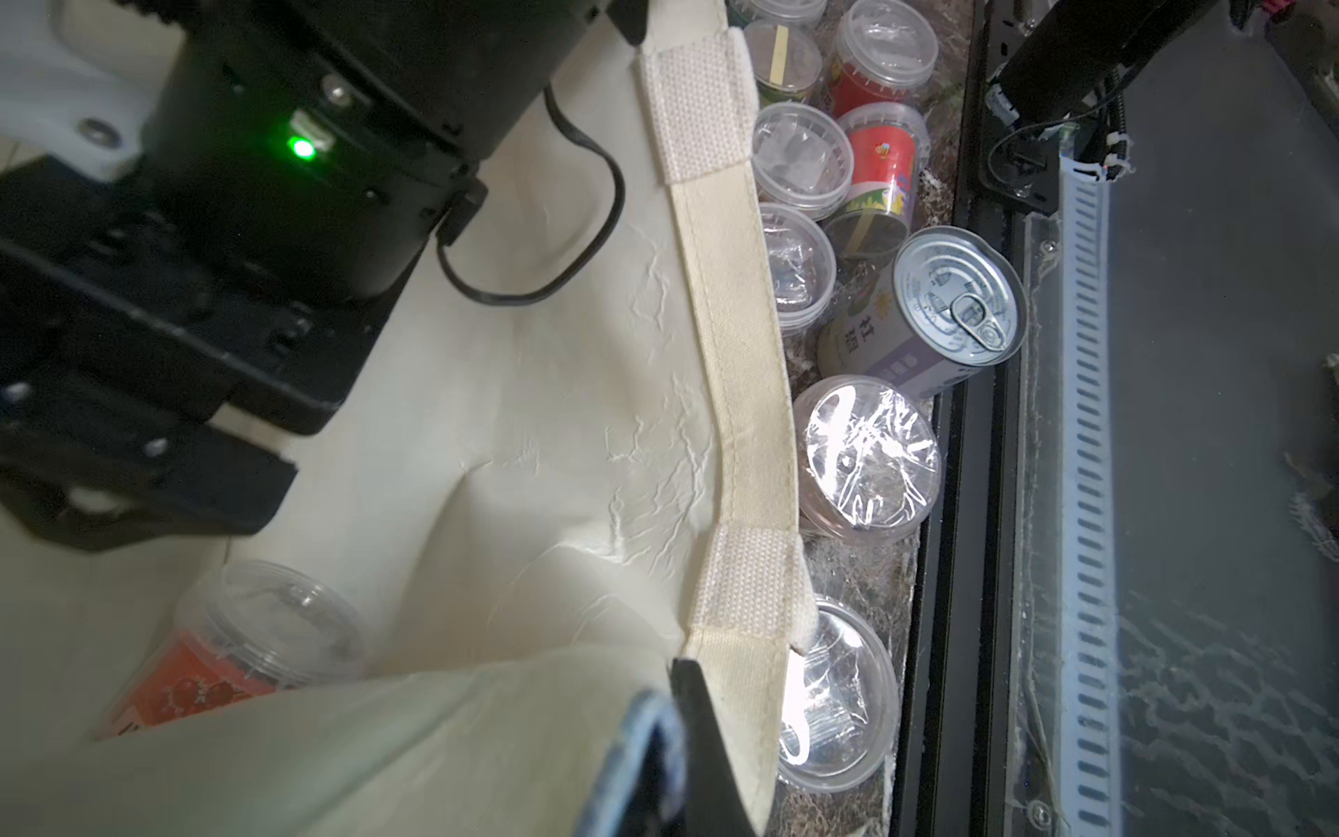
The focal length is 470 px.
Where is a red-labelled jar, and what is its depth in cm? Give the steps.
Pixel: (886, 54)
Edges: (834, 52), (932, 69)
Apparent size = sqrt((932 - 834)^2 + (69 - 52)^2) = 99 px
True size ≈ 6.4 cm
Distance = focal length * true size / apparent size = 470 * 6.4 / 99 = 30.4 cm
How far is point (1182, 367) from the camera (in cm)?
35.3
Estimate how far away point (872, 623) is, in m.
0.267
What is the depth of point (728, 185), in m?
0.156
